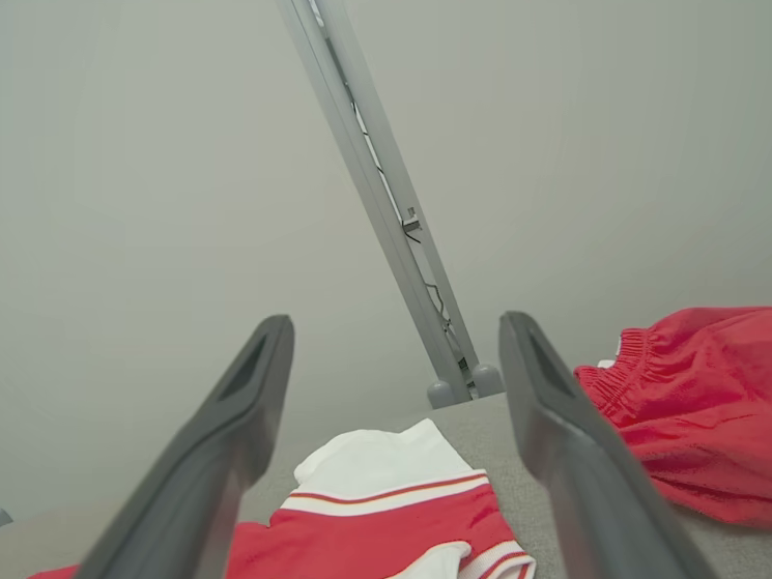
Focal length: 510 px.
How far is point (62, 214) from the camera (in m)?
0.763
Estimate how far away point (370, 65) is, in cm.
64.4
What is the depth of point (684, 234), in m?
0.658
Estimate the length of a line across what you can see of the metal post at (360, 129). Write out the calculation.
True size ~ 7.1 cm
Endpoints: (336, 139), (386, 120)
Size in the image = sqrt((386 - 336)**2 + (139 - 120)**2) = 53 px
